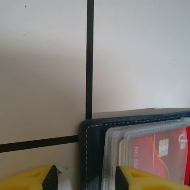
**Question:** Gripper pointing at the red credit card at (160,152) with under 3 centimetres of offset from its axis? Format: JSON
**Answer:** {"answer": false}

